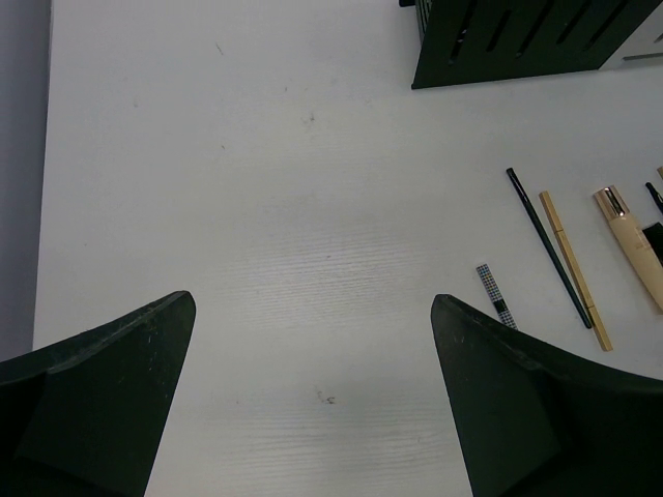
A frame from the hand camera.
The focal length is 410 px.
Input: The shiny gold cap, relative to the gripper: left side or right side? Answer in a sentence.
Output: The lateral correction needed for the shiny gold cap is to the right.
Input: What's the spacing between the jaw tips and the thin black pencil at 549,250? Answer in a sentence.
Output: The straight-line distance between the gripper tips and the thin black pencil at 549,250 is 306 millimeters.
Input: Tell me the along-axis distance from the gripper's tips to the shiny gold cap. Answer in a sentence.
Output: In the pointing direction, the distance still to close between the jaws and the shiny gold cap is 187 millimeters.
Input: Estimate the camera's range to the tan pencil at 575,271. Answer in a sentence.
Output: The tan pencil at 575,271 has a depth from the camera of 364 millimeters.
Input: Is the tan pencil at 575,271 left or right of the gripper, and by how much? Answer in a sentence.
Output: For the fingers to line up with the tan pencil at 575,271, the hand should shift 230 millimeters to the right.
